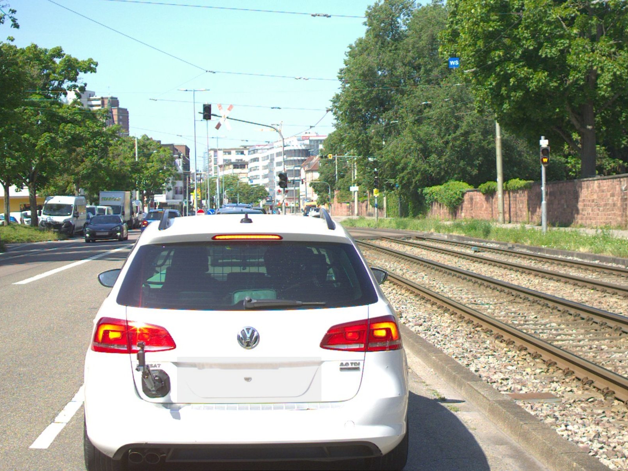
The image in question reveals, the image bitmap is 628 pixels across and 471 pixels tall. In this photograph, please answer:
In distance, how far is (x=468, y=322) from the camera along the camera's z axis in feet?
54.7

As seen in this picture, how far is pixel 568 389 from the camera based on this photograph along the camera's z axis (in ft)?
35.5

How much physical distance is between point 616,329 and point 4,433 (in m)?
8.86

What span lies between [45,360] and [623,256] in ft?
63.7

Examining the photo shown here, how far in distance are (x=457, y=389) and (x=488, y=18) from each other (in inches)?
1754

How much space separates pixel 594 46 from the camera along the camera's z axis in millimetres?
53396

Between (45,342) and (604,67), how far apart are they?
4064 centimetres

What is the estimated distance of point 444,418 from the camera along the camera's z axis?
31.1 feet

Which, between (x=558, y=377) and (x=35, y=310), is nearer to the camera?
(x=558, y=377)

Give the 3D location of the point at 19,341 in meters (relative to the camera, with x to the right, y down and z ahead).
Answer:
(-3.23, 1.15, 14.71)

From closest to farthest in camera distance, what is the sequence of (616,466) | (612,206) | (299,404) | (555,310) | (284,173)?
(299,404)
(616,466)
(555,310)
(612,206)
(284,173)

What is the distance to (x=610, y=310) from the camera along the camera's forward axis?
18.1 m

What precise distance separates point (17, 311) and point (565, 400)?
34.2 ft

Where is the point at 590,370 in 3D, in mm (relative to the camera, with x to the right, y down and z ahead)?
(2378, 1157, 11609)

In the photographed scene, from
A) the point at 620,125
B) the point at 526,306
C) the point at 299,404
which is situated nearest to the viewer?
the point at 299,404

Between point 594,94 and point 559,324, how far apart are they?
42.7m

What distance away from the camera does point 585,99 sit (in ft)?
183

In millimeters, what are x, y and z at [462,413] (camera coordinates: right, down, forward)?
(1082, 1285, 9782)

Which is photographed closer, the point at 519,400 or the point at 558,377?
the point at 519,400

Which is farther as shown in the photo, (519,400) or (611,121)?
(611,121)

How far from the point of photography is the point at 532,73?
177 feet

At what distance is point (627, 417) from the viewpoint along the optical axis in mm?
9500

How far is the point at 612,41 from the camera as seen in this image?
169ft
